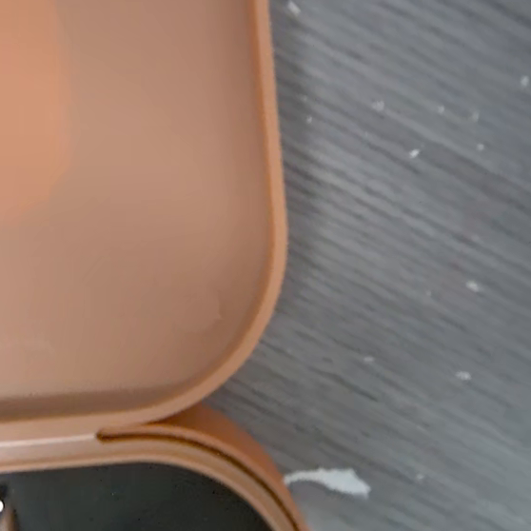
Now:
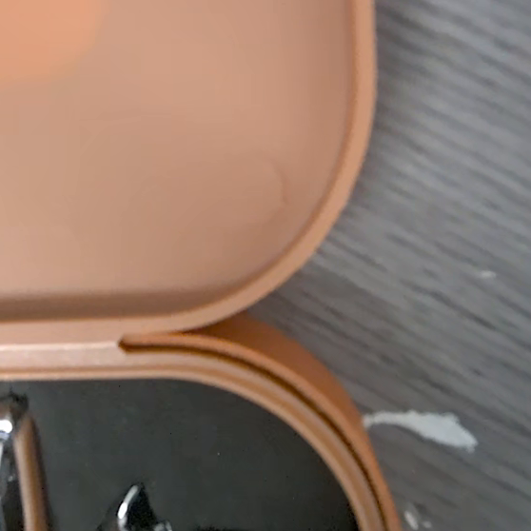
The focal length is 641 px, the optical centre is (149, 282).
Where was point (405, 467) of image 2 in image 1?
[317, 514]
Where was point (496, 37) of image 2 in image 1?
[364, 186]
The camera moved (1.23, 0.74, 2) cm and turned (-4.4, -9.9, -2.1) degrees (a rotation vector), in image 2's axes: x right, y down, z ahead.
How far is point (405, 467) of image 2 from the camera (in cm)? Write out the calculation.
Same point in image 1: (317, 514)
Lens distortion: small, but non-square pixels can throw off triangulation
Estimated depth: about 9.7 cm
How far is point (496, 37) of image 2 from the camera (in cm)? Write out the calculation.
Same point in image 1: (364, 186)
Lens distortion: small, but non-square pixels can throw off triangulation
Estimated depth: about 8.3 cm
